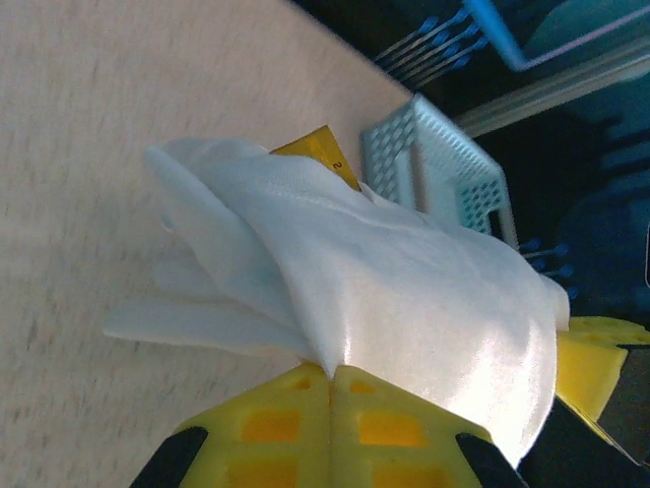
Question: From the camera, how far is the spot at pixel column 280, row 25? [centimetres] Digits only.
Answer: 42.2

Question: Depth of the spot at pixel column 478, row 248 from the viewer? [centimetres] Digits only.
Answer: 16.1

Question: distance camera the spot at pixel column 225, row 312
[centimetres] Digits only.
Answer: 11.5

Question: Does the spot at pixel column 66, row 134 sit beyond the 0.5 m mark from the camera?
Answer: no

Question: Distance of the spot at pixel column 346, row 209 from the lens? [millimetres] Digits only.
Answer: 134

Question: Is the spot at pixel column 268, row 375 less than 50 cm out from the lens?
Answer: yes

